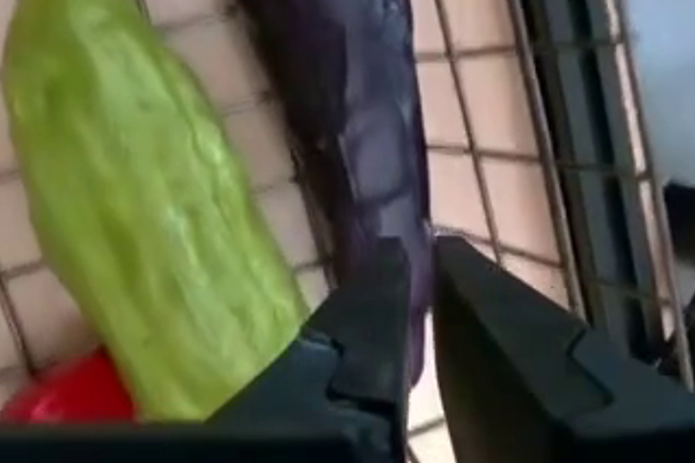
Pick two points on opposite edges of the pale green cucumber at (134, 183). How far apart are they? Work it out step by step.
Actual span ≈ 4.5 cm
Endpoints: (40, 239), (224, 131)
Span in the image = √((224 − 40)² + (239 − 131)²) = 213 px
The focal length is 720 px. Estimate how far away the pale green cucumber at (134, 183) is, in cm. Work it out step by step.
Distance = focal length × actual span ÷ span in the image = 720 × 4.5 ÷ 213 = 15.2 cm
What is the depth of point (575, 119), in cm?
20.8
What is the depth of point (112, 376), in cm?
18.1
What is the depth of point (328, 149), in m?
0.173
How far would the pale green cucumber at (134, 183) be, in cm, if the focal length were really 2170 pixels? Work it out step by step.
Distance = focal length × actual span ÷ span in the image = 2170 × 4.5 ÷ 213 = 45.8 cm
